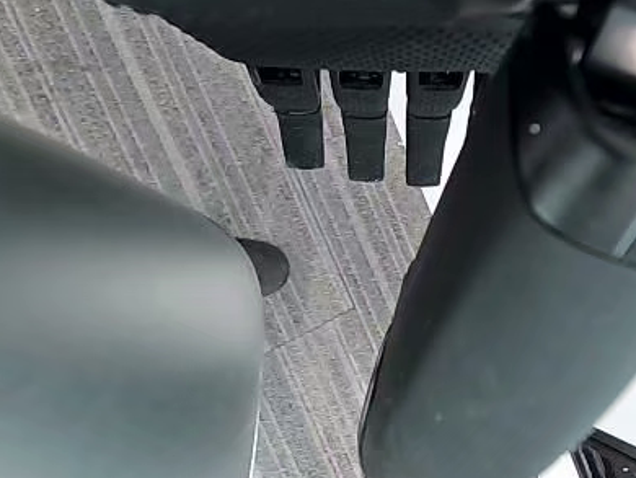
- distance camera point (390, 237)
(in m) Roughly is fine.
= 0.63
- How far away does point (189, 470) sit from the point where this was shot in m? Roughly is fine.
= 0.12
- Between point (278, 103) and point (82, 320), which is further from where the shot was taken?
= point (278, 103)
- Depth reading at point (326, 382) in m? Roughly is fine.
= 0.61
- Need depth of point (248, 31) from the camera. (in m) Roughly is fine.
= 0.08
